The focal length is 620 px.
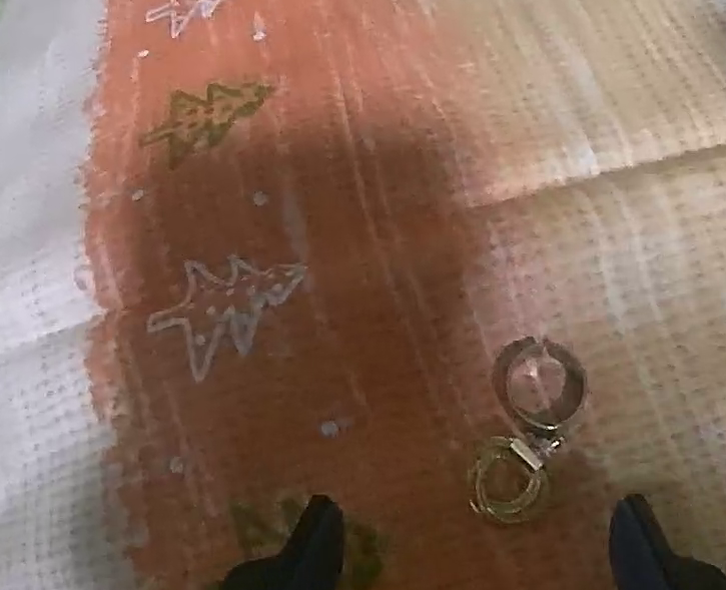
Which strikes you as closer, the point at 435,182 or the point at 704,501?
the point at 704,501

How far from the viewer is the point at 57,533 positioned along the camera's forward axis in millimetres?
136

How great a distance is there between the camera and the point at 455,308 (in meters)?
0.141

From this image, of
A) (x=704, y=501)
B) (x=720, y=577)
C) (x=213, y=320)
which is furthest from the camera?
(x=213, y=320)

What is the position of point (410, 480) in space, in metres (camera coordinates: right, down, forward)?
(0.009, 0.039, 0.127)

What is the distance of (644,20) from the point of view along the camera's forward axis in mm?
165

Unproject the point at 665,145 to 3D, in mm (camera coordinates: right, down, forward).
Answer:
(79, -42, 148)

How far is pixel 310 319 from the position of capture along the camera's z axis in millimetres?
145

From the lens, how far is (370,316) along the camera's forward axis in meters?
0.143

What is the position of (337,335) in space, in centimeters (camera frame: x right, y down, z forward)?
(-0.6, 0.9, 14.3)

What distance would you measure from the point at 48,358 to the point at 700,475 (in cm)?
16.8

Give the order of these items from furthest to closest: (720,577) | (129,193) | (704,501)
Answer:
1. (129,193)
2. (704,501)
3. (720,577)

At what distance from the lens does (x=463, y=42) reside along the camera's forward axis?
0.565 ft

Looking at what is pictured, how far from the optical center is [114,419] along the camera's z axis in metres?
0.145

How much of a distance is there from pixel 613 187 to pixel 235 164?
10.1 cm

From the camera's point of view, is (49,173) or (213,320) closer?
(213,320)

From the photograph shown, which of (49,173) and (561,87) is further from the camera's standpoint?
(49,173)

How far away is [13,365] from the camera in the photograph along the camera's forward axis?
15.7 centimetres

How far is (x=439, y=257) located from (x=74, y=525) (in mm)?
114

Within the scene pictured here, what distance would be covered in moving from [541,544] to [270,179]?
0.371ft

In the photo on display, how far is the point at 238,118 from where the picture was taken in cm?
17.4

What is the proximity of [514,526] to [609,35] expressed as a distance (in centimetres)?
14.3

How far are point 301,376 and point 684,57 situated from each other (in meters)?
0.142
